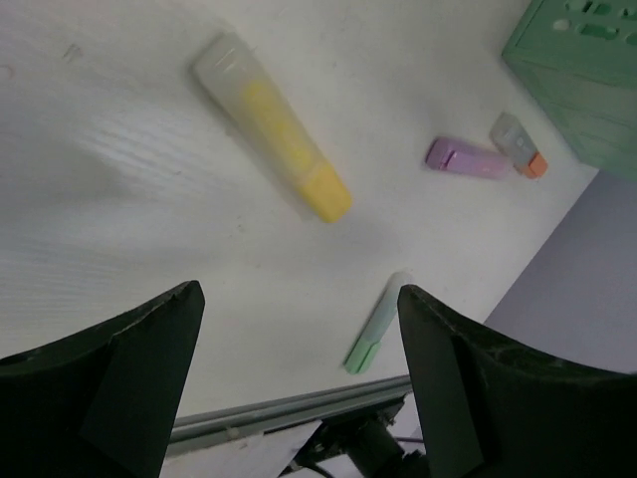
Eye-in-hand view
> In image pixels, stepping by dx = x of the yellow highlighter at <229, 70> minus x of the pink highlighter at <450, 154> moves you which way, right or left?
left
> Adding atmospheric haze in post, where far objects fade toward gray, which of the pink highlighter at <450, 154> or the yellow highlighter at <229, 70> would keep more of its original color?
the yellow highlighter
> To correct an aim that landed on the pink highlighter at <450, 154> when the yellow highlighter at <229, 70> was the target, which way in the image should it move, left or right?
left
